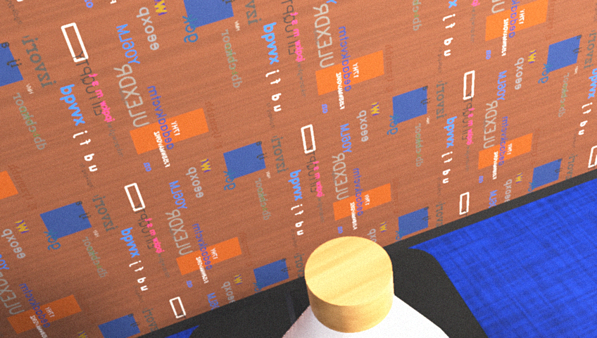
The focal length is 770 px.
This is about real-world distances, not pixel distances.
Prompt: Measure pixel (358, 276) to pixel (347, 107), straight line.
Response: 6.5 inches

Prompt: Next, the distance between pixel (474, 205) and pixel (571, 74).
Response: 4.1 inches

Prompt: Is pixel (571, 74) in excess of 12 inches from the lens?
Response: Yes

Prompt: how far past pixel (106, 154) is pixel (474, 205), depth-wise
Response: 5.0 inches

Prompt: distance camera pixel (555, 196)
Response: 27.1 inches

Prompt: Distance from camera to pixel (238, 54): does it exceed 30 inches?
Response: No

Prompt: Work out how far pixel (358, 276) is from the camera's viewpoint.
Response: 10.3 inches

